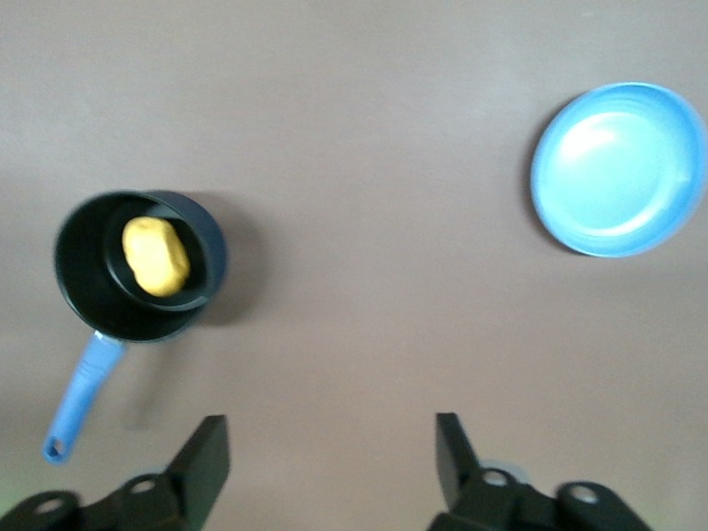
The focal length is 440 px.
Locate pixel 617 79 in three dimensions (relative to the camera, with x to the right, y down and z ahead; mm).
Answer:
(302, -214, 497)

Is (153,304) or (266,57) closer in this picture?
(266,57)

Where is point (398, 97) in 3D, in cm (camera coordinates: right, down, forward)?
(5.1, -19.4, 50.7)

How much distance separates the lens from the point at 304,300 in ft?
1.855

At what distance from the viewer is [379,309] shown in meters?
0.566

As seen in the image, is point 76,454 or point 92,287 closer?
point 92,287

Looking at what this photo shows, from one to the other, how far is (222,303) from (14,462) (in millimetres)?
394

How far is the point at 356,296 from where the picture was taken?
563mm

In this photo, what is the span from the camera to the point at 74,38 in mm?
497

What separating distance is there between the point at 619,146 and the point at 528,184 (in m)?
0.111

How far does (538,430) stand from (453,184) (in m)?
0.361

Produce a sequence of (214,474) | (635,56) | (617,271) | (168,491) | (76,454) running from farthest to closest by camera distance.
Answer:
(76,454), (617,271), (635,56), (214,474), (168,491)

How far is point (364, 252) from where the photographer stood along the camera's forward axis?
0.550 m

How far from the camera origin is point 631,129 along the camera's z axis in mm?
504

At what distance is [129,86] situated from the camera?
50.7cm

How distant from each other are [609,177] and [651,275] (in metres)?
0.142

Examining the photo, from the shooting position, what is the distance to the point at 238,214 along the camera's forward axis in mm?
541

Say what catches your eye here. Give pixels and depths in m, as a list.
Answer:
- pot (71, 227): 0.470 m
- potato (156, 258): 0.503 m
